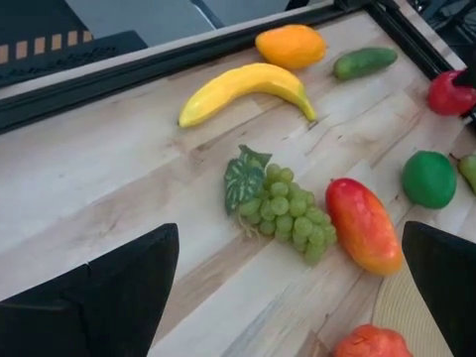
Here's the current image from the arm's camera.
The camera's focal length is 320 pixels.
Edge to edge, the orange fruit spans 57 millimeters.
A string stretched from the orange fruit seen at <291, 45> to the cucumber seen at <365, 60> would measure 153 millimeters.
The orange fruit lies at roughly 443 millimeters from the camera.
Of the cucumber and the yellow banana, the one in front from the camera's view is the yellow banana.
